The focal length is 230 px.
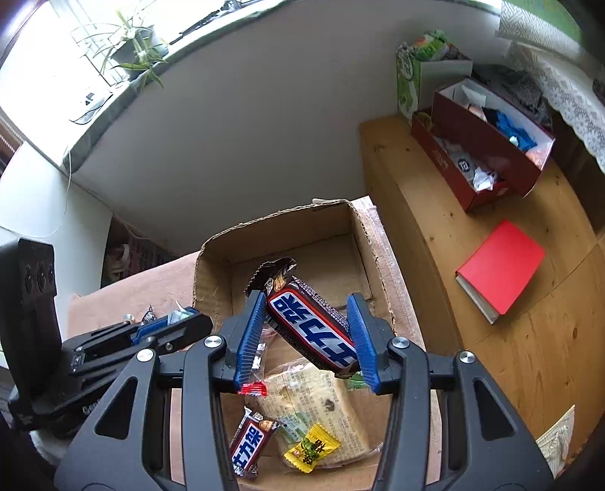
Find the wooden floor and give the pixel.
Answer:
(510, 358)

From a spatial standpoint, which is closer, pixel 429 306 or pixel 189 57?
pixel 189 57

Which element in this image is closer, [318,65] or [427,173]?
[318,65]

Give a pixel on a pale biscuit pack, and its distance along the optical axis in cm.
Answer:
(313, 407), 15.9 cm

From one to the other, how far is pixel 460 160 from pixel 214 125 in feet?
2.14

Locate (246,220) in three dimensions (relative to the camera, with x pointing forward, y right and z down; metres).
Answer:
(0.998, -0.250, -0.079)

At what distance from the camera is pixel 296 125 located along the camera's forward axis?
63.6 cm

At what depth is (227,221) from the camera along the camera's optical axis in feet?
3.16

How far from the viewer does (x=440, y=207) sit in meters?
0.49

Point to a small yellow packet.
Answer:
[311,447]

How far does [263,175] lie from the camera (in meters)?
0.79

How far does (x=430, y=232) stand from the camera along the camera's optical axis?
18.79 inches

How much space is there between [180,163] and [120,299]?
1.546 feet

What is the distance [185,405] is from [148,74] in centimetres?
56.7

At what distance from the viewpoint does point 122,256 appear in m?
0.75

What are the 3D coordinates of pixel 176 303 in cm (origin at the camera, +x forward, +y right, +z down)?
(28.7, -18.0, 9.1)

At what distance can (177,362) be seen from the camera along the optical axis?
0.07 meters

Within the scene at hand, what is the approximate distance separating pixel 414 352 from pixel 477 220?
0.54m

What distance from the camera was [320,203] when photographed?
8.23 inches

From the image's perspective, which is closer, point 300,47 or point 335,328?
point 335,328

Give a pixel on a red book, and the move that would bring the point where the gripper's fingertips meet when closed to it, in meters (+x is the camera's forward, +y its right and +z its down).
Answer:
[501, 264], offset (0.231, 0.417, 0.018)
